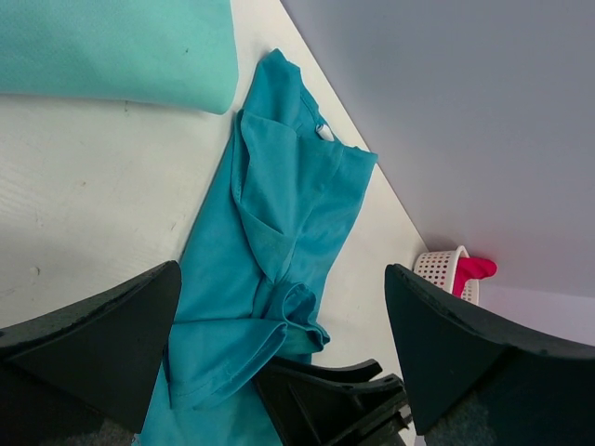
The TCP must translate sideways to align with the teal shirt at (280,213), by 0.4 inches left.
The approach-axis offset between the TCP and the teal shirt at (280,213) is 4.9 inches.
